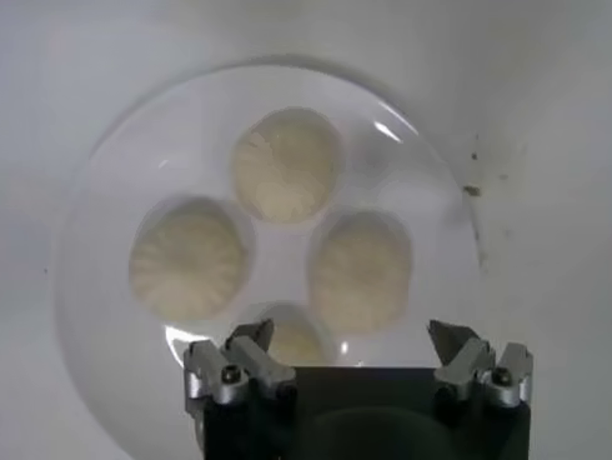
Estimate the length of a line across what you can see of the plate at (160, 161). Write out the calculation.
True size ≈ 30.4 cm
Edge pixels: (57, 320), (447, 170)
Apparent size = √((447 − 57)² + (320 − 170)²) = 418 px
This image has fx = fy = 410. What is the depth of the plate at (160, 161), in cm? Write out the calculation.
Distance from the camera = focal length × true size ÷ apparent size = 410 × 30.4 ÷ 418 = 29.8 cm
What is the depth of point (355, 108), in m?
0.305
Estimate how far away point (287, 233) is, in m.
0.305
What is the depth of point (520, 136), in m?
0.329
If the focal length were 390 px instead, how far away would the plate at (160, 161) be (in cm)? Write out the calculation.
Distance from the camera = focal length × true size ÷ apparent size = 390 × 30.4 ÷ 418 = 28.4 cm
